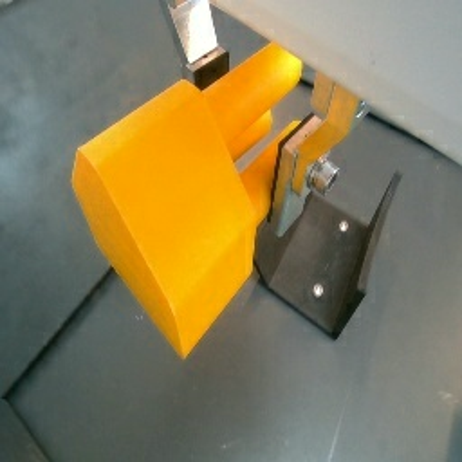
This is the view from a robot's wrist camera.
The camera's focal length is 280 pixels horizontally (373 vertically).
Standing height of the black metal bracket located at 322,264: 6.6 cm.
